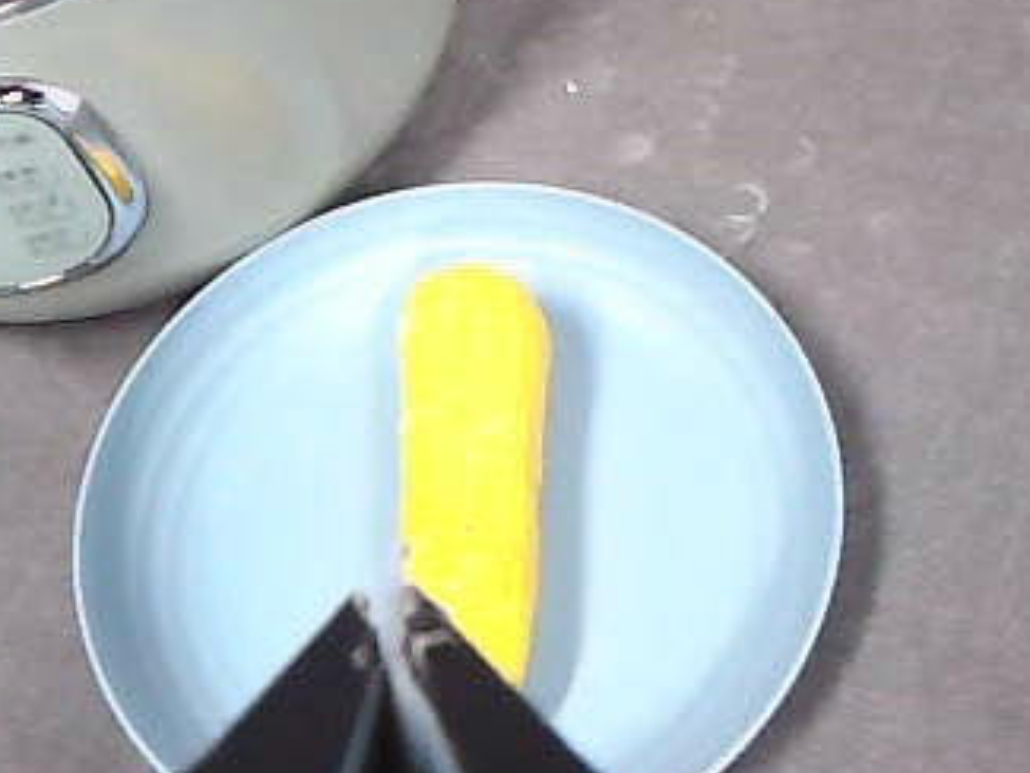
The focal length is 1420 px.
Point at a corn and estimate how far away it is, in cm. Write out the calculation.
Location: (473, 426)
Edges: (400, 473), (543, 473)
Apparent size = 543 - 400 = 143 px
True size ≈ 3.7 cm
Depth = focal length · true size / apparent size = 1420 · 3.7 / 143 = 36.7 cm
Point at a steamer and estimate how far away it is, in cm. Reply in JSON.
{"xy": [299, 14], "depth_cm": 37.9}
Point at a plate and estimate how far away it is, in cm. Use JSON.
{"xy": [711, 451], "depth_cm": 38.0}
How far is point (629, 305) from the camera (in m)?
0.406
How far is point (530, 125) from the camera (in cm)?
46.3
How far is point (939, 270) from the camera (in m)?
0.402
